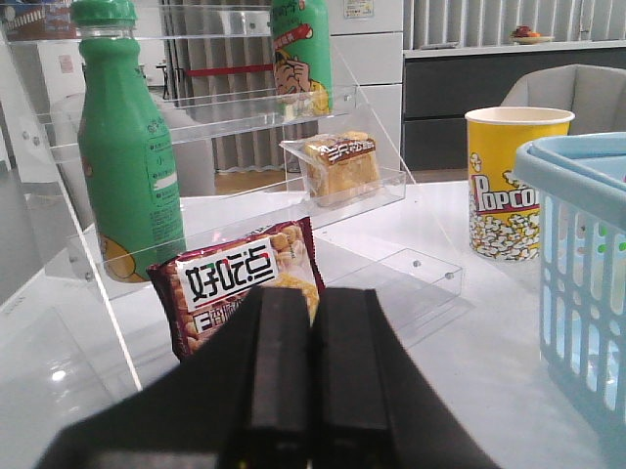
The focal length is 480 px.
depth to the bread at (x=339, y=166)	49.0 centimetres
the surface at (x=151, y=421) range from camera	6.6 centimetres
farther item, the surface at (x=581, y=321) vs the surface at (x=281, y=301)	The surface at (x=581, y=321)
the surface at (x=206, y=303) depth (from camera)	35.3 centimetres
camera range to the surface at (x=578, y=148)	39.1 centimetres
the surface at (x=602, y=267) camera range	30.9 centimetres
